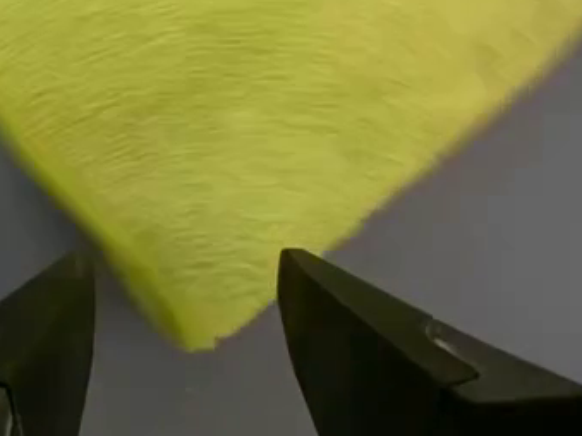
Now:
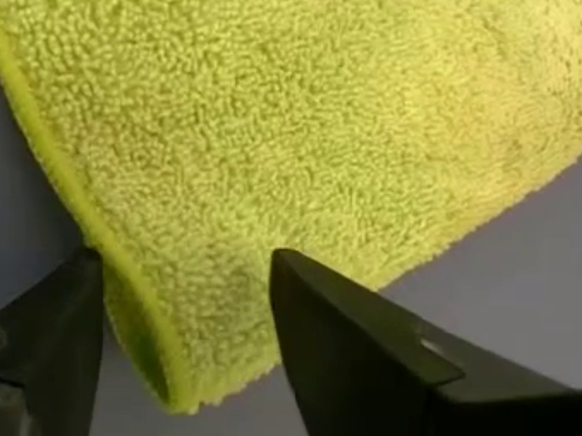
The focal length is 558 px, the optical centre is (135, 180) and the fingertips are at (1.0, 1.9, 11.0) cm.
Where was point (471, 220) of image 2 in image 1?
[452, 130]
